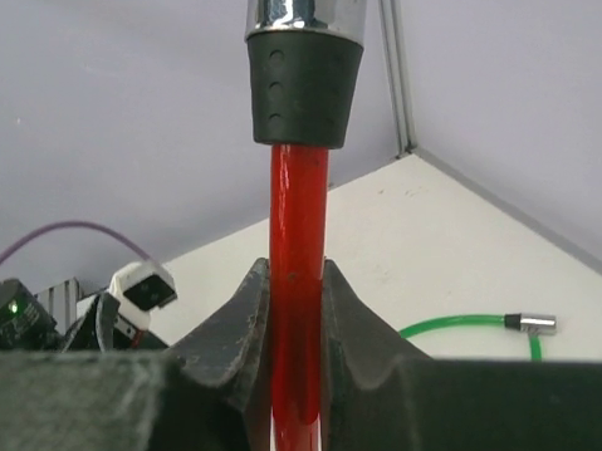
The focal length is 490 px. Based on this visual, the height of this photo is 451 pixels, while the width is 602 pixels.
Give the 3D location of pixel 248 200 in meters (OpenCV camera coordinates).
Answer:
(-0.106, -0.051, 0.987)

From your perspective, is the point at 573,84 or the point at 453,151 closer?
the point at 573,84

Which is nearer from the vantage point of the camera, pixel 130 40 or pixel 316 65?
pixel 316 65

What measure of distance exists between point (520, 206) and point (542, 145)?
0.431 ft

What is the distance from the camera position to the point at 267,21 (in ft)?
0.305

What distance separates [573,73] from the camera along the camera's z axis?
591 millimetres

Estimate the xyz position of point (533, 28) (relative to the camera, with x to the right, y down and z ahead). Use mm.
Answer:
(301, -255, 618)

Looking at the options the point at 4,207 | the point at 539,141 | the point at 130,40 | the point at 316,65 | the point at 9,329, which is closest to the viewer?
the point at 316,65

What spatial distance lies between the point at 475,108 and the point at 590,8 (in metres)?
0.269

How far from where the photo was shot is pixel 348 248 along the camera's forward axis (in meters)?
0.810

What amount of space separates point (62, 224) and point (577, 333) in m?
0.810

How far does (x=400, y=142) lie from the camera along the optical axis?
1.050 meters

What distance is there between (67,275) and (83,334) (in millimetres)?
559

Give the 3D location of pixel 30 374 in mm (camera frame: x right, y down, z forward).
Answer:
(-19, 10, 34)

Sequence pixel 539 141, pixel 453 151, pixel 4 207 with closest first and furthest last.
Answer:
pixel 539 141, pixel 4 207, pixel 453 151

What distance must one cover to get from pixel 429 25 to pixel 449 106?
14.2cm

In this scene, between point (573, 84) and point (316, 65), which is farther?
point (573, 84)

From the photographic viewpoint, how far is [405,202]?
2.857 ft

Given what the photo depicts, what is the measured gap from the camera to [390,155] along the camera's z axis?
1.069 m

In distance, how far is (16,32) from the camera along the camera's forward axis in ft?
2.275

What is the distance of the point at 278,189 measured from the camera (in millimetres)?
106

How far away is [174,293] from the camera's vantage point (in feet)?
1.673

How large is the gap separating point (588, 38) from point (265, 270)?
590 mm
